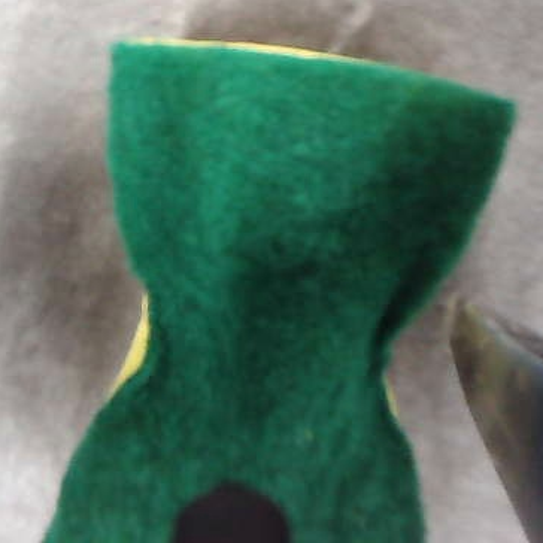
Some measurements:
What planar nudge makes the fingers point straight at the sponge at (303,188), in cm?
Go 1.3cm to the right and 3.4cm up.

